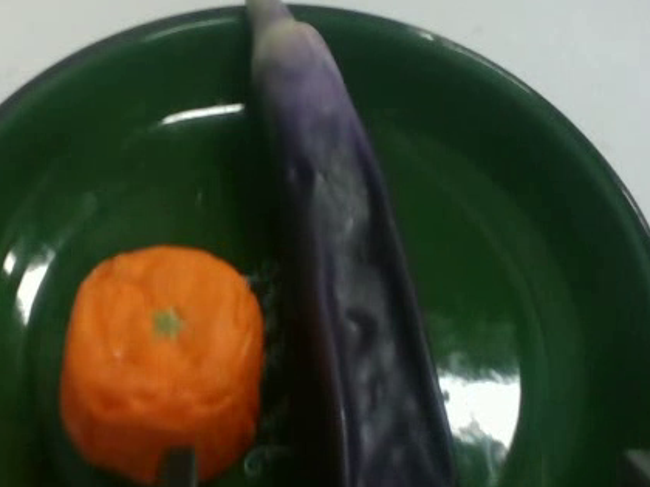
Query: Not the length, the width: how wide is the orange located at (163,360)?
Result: About 0.053 meters
